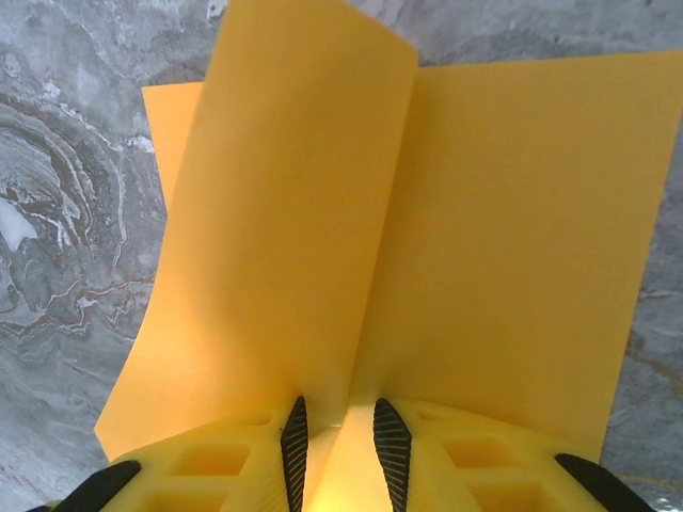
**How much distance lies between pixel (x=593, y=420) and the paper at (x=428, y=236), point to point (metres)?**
I get 0.042 m.

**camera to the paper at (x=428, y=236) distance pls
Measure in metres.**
The camera is 0.072 m from the paper at (x=428, y=236).

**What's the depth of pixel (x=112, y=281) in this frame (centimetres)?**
About 12.2 cm.

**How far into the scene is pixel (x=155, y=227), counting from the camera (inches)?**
It's about 4.1 in away.

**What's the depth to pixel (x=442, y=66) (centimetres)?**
Roughly 6.3 cm from the viewpoint.

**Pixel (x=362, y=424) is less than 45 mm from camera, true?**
Nope

